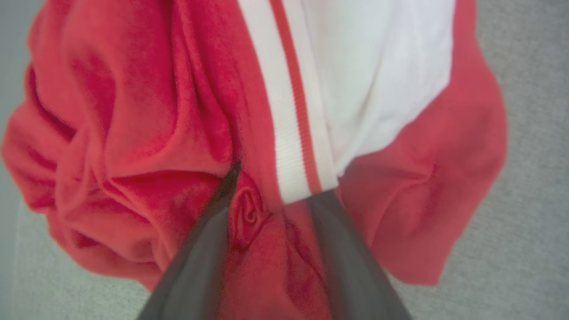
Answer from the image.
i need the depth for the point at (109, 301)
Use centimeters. 10.8 cm
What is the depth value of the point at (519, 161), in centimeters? 8.5 cm
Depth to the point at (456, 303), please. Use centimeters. 9.6 cm
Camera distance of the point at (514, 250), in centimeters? 9.1 cm
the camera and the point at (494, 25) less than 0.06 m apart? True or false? false
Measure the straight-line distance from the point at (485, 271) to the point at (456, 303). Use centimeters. 2.0 cm
